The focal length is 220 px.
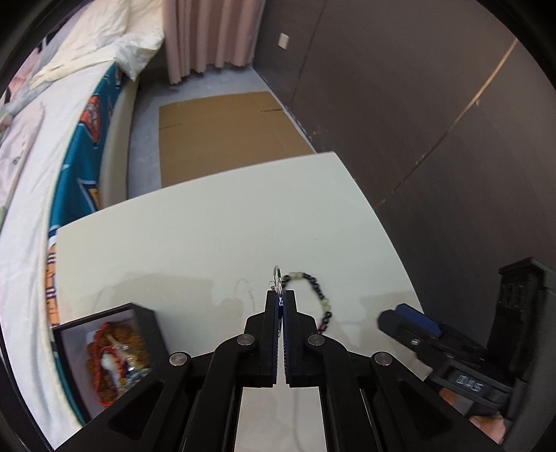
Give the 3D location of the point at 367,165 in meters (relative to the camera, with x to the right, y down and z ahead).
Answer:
(0.323, -0.223, 0.722)

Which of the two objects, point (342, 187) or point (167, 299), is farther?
point (342, 187)

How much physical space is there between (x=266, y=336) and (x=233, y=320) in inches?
5.10

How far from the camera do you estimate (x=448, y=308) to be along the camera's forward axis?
1.593 ft

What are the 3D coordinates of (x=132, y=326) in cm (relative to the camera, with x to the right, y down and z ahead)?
(-13.5, 9.0, 15.1)

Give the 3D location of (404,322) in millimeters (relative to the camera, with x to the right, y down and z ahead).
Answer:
(97, 73, 134)

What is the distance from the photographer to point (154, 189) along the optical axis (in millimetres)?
745

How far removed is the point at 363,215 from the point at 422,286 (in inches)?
20.30

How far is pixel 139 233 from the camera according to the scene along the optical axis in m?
0.215

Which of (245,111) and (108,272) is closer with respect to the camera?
(108,272)

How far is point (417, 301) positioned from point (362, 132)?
2.115ft

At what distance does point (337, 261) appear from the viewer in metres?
0.247

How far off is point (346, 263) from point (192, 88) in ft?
4.649

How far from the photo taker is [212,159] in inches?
33.93

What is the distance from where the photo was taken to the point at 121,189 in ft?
1.802

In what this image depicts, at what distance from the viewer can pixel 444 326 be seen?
161 mm

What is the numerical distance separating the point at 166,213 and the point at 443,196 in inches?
25.05

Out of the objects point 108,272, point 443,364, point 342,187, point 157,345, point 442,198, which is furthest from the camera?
point 442,198

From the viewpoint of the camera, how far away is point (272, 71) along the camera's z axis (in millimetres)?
1133

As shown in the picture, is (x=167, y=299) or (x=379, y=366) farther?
(x=167, y=299)

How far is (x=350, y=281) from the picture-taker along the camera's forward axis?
238mm

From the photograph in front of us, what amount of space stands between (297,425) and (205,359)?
0.179 meters

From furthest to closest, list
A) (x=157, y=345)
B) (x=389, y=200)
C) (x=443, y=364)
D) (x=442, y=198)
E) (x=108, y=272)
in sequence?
(x=389, y=200) > (x=442, y=198) > (x=108, y=272) > (x=157, y=345) > (x=443, y=364)
